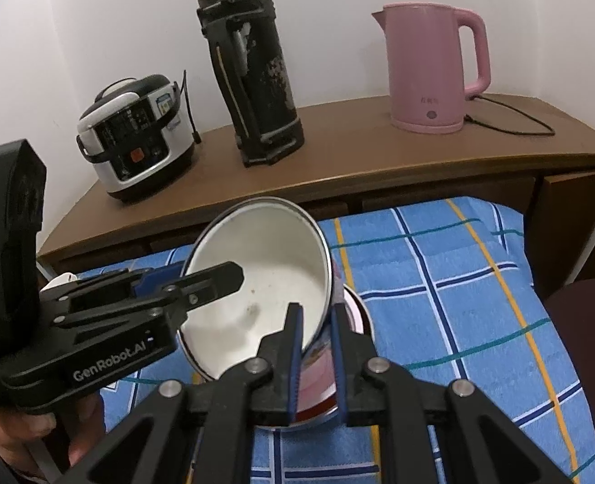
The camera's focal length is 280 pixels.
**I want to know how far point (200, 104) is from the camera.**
Approximately 0.627 metres.

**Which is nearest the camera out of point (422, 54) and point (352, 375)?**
Point (352, 375).

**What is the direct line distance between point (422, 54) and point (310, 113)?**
Approximately 0.315 metres.

